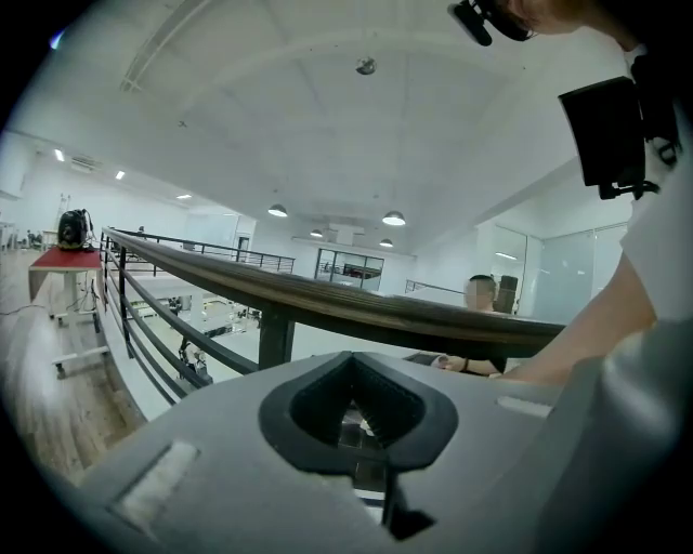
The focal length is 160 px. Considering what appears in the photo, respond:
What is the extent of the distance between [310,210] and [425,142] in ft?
16.791

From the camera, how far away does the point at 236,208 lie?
4.107 m

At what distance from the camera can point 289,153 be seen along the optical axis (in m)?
3.255

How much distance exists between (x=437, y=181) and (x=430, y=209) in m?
1.331

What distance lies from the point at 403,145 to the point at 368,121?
0.807m

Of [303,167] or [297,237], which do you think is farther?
[297,237]

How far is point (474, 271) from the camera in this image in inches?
92.87

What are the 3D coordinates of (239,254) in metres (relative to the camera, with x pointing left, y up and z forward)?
(3.557, 0.614, 4.791)

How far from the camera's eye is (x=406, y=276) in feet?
22.942

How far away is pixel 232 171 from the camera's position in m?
3.352

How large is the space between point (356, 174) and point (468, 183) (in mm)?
2587

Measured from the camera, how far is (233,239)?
5251 millimetres

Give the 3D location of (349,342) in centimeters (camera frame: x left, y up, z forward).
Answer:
(-1.2, -77.5, 174.7)

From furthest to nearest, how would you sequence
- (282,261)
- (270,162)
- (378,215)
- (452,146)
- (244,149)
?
(282,261) → (378,215) → (270,162) → (244,149) → (452,146)

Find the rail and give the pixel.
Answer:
(324, 302)

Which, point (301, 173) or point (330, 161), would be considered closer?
point (330, 161)

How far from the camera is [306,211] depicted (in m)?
6.619

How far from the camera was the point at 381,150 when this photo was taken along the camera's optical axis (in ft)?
9.353
